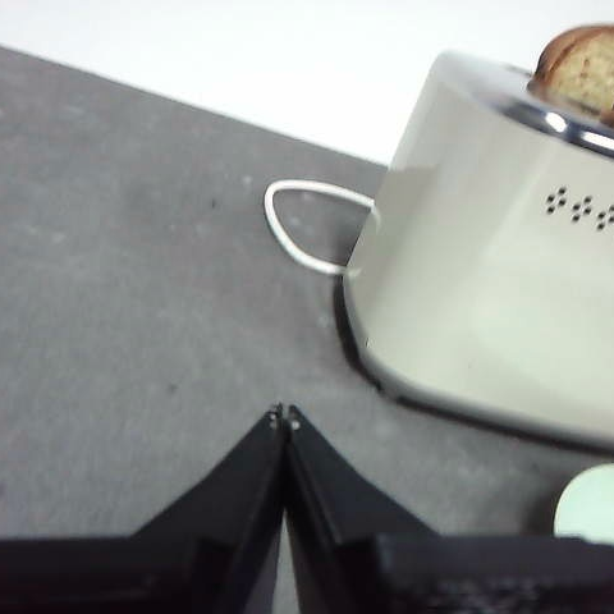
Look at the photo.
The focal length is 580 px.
> Please estimate how far the toaster lies ahead of the gripper tips along its pointing axis. Roughly is fine.
168mm
> Please estimate how far the bread @ [587, 60] lies ahead of the gripper tips along its pointing axis. Roughly is fine.
254mm
> Operator question: is the toaster to the gripper's left in this view?
no
